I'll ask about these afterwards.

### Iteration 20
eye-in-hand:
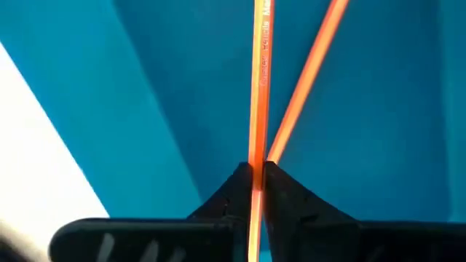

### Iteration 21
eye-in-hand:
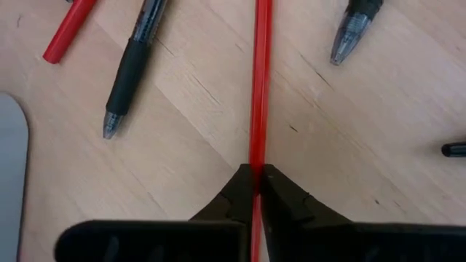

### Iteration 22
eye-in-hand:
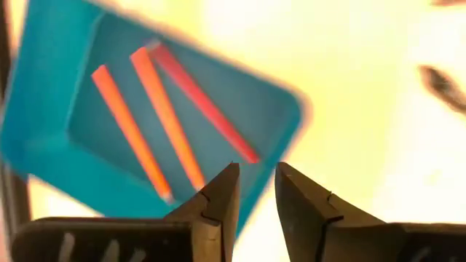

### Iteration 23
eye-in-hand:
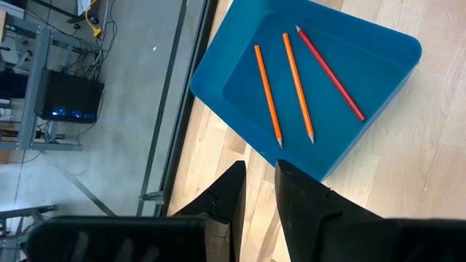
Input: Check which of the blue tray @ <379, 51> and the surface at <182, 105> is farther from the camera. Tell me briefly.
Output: The surface at <182, 105>, it's more distant.
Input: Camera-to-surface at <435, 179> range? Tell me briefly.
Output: Maybe 24.7 cm.
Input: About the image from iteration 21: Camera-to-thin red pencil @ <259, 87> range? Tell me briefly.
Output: Roughly 9.2 cm from the viewpoint.
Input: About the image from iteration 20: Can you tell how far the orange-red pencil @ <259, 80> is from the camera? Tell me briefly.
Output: Somewhere near 9.4 cm.
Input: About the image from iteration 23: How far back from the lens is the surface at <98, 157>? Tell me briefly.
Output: About 257.1 cm from the camera.
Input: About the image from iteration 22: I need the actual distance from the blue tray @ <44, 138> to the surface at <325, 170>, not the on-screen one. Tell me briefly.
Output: Around 31.5 cm, point to point.
